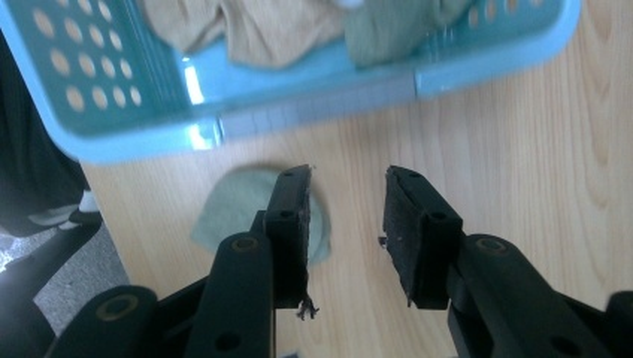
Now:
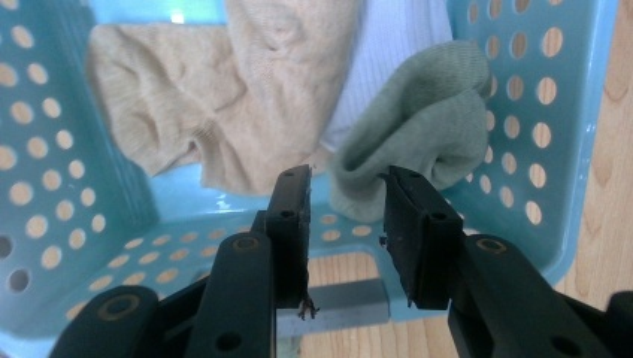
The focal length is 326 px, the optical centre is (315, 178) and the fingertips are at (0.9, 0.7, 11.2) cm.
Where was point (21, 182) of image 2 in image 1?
[70, 20]
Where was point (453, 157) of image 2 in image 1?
out of view
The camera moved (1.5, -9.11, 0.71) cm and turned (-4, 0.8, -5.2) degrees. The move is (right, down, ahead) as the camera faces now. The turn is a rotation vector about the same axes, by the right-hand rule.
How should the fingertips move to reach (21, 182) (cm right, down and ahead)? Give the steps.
Same point in image 1: (70, 20)
Lens distortion: small
Without the rotation = (70, 20) rotated by (4, -0.8, 5.2) degrees = (70, -34)
Parallax in y = -34 - 182 = -216 px
Pixels from centre = -34 - 178 = -212 px
Depth = (focal length * move down - pixels from centre * move ahead) / parallax = (326 * (-9.11) - (-212) * 0.71) / (-216) = (-2969.86 - (-150.52)) / (-216) = -2819.34 / (-216) = 13.1 cm
Right of the camera: about -12.0 cm
Down from the camera: about 0.2 cm
From the fingertips = (right, down, depth) - fingertips = (-12.0, 0.2, 13.1) - (0.9, 0.7, 11.2) = (-12.9, -0.5, 1.9) cm
Is that point where the fingertips would close? no
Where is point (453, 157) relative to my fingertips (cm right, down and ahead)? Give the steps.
Same point in image 1: out of view, so can't triangulate
Estimated depth: about 14.2 cm
Right of the camera = (x - centre x) * depth / focal length = (453 - 315) * 14.2 / 326 = 6.0 cm
Down from the camera = (y - centre y) * depth / focal length = (157 - 178) * 14.2 / 326 = -0.9 cm
From the fingertips = (right, down, depth) - fingertips = (6.0, -0.9, 14.2) - (0.9, 0.7, 11.2) = (5.1, -1.6, 3.0) cm
Is that point where the fingertips would close? no
